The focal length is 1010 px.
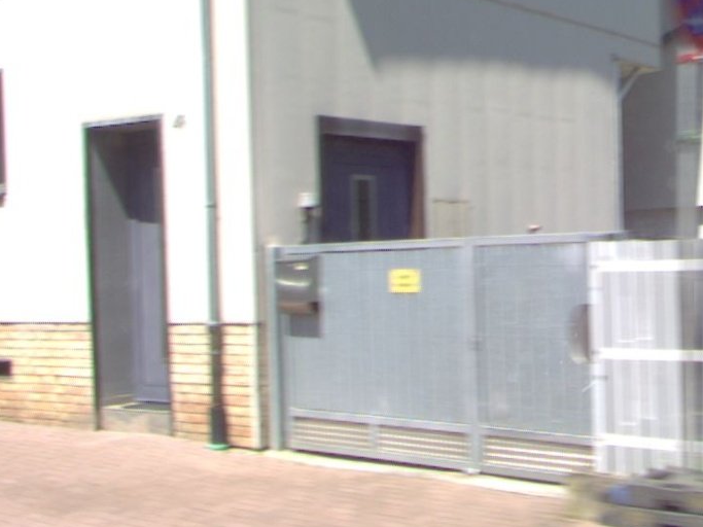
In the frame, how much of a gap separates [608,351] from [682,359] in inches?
17.4

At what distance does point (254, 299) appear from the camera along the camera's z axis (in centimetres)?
808

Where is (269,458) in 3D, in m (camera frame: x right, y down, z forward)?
(-0.57, 1.40, 7.86)

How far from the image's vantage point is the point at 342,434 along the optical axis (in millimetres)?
7686

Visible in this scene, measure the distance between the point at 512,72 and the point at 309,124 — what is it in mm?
2498

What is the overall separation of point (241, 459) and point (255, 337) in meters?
0.89

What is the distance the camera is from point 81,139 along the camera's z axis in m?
9.42

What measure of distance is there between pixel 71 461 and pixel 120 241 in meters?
2.16

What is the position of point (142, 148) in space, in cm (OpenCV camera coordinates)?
(-175, -96, 950)

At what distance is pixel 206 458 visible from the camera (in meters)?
7.87

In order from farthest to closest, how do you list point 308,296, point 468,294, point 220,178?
point 220,178, point 308,296, point 468,294

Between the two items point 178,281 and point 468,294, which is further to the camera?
point 178,281

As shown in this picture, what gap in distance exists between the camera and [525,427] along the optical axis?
6324 mm

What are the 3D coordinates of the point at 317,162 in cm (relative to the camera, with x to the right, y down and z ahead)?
(-24, -78, 840)

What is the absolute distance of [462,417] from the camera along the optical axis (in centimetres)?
676

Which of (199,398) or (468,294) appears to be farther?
(199,398)

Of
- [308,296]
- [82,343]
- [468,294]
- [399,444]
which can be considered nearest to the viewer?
[468,294]

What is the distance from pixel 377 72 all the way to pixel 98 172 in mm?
2543

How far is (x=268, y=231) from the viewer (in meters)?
8.16

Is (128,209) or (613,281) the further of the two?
(128,209)

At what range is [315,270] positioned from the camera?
782 centimetres

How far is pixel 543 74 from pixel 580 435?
5084 millimetres

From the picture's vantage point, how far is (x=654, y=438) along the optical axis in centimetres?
546
